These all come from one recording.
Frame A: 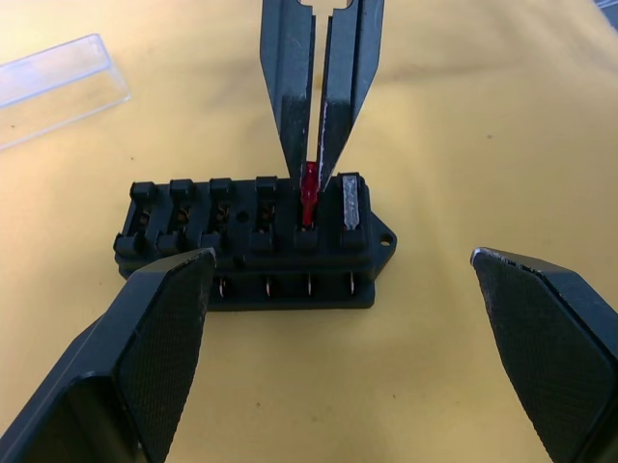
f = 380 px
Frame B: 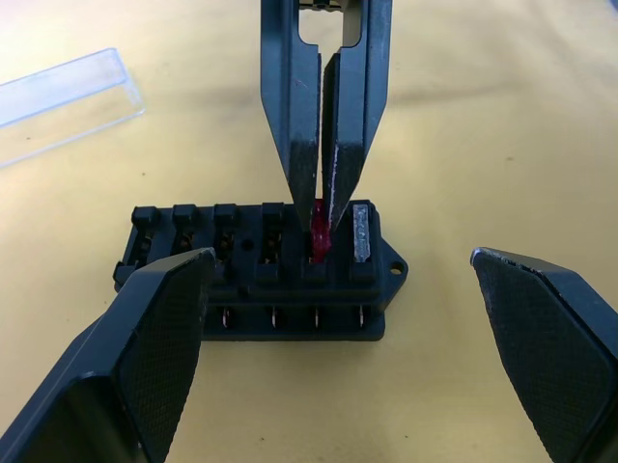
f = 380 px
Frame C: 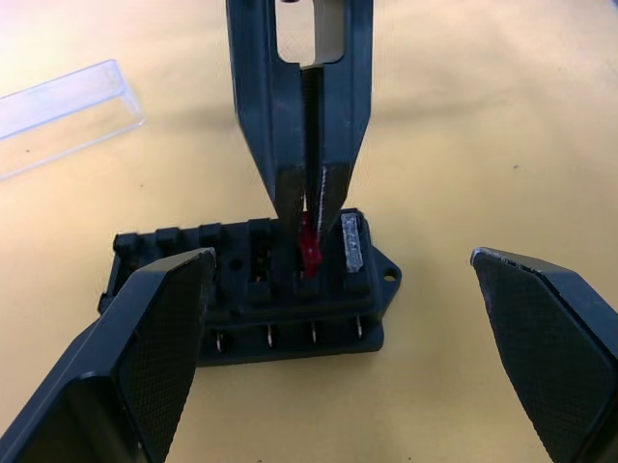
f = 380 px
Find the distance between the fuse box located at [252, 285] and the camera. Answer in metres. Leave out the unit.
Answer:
0.119
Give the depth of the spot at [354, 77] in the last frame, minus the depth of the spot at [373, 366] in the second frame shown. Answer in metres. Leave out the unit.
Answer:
-0.040
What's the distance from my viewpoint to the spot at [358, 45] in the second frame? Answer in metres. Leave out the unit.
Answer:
0.095
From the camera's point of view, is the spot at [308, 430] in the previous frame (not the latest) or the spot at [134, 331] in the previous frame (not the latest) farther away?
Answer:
spot at [308, 430] in the previous frame (not the latest)
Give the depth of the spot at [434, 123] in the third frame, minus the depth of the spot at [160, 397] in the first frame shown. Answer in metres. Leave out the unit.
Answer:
0.122
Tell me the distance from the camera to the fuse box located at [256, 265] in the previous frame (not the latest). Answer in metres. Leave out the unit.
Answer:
0.123
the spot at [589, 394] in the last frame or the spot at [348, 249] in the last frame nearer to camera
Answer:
spot at [589, 394] in the last frame
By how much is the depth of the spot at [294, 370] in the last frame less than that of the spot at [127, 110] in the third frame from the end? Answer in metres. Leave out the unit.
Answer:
0.072
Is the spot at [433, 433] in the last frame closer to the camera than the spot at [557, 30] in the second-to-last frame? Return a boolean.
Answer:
True
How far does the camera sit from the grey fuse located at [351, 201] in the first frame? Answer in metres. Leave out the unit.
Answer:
0.129
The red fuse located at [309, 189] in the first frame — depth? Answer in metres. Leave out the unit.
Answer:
0.120
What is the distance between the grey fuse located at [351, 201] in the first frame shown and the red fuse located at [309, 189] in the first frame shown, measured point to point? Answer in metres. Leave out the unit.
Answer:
0.017
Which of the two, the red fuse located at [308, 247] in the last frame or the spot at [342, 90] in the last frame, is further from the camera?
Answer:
red fuse located at [308, 247] in the last frame
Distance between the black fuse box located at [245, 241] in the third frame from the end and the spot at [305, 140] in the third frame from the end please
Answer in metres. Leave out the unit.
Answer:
0.040
